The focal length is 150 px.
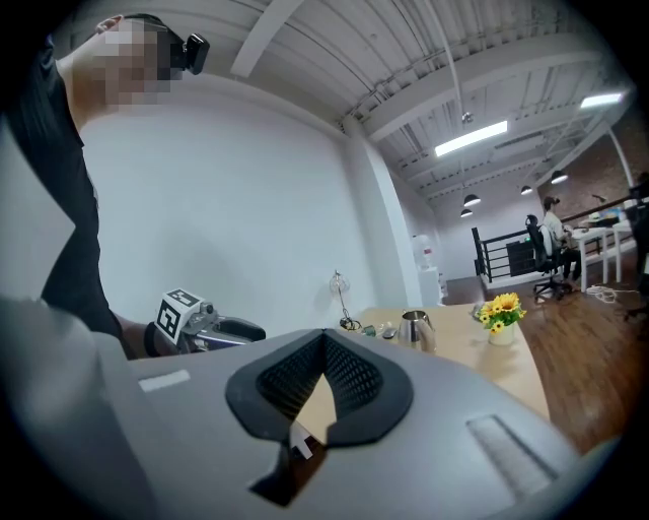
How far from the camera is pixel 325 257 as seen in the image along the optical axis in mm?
1059

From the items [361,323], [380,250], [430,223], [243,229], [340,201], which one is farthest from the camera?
[430,223]

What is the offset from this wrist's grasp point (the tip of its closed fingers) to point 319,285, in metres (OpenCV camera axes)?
(-0.031, 0.136, 0.872)

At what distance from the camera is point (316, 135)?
132.1 centimetres

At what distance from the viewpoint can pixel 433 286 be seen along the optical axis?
67.19 inches

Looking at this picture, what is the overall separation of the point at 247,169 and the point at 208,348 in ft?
3.041

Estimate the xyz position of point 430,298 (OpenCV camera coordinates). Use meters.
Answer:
(1.346, 0.533, 1.714)

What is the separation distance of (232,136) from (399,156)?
3032mm

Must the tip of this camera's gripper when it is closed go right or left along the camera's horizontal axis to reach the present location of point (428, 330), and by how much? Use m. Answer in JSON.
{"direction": "right", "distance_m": 0.350}

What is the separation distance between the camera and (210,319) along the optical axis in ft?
0.781

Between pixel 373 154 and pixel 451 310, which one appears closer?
pixel 451 310

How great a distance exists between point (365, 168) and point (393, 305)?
1.450 metres

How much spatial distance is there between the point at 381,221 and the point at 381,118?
1342 mm

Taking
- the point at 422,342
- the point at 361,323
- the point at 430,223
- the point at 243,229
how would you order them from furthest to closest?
the point at 430,223 → the point at 361,323 → the point at 243,229 → the point at 422,342

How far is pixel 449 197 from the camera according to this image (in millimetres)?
4678

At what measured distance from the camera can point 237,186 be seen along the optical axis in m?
0.722

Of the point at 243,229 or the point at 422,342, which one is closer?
the point at 422,342

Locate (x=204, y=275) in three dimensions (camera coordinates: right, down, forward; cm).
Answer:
(-51.6, 8.1, 54.8)

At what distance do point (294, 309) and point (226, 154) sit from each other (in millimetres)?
970

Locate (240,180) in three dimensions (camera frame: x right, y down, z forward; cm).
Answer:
(-47.4, -42.6, 73.8)

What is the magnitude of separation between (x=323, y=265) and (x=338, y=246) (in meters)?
0.226

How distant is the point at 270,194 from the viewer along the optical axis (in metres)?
0.857

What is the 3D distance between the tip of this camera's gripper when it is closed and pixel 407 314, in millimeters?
605

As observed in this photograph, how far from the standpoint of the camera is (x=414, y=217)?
10.061 ft

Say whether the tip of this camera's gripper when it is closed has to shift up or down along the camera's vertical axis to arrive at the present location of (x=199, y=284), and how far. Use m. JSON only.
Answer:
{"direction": "down", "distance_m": 0.065}

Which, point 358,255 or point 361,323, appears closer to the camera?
point 361,323

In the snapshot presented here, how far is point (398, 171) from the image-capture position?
298.2cm
